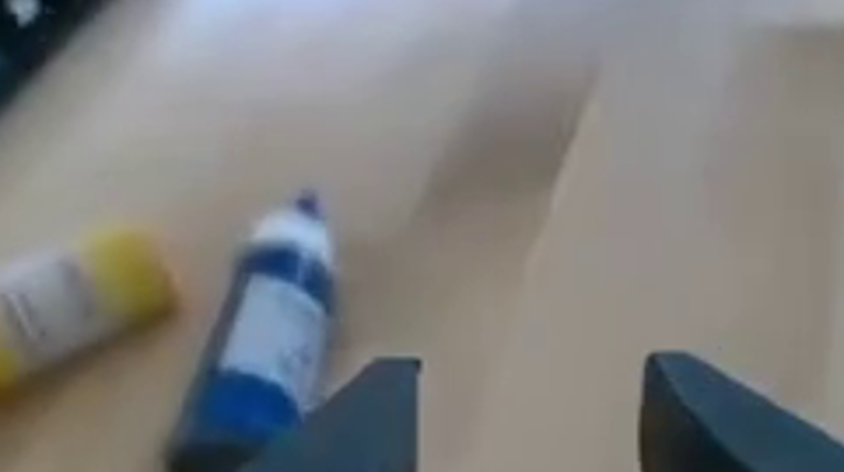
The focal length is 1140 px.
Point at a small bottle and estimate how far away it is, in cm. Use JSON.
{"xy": [253, 393], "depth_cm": 31.1}
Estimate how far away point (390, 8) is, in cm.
53.0
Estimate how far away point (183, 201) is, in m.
0.45
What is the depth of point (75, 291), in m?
0.38
